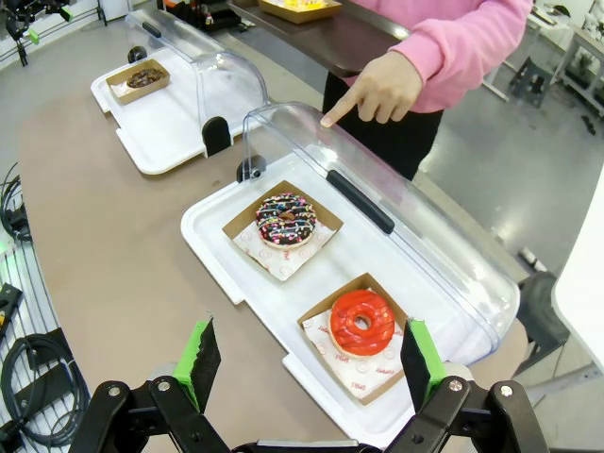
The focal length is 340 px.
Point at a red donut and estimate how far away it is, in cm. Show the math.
Position in the image: (361, 306)
Opposite edges: (329, 322), (394, 322)
Size in the image = 394 - 329 = 65 px
Actual size ≈ 8.8 cm
Depth = focal length * actual size / size in the image = 340 * 8.8 / 65 = 46.0 cm
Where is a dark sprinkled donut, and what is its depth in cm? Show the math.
Position in the image: (286, 217)
Opposite edges: (259, 228), (313, 212)
Size in the image = sqrt((313 - 259)^2 + (228 - 212)^2) = 56 px
Actual size ≈ 8.7 cm
Depth = focal length * actual size / size in the image = 340 * 8.7 / 56 = 52.8 cm
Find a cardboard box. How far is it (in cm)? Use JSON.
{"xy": [135, 93], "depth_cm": 69.7}
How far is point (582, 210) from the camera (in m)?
1.958
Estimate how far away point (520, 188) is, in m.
1.985
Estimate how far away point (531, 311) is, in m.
1.010
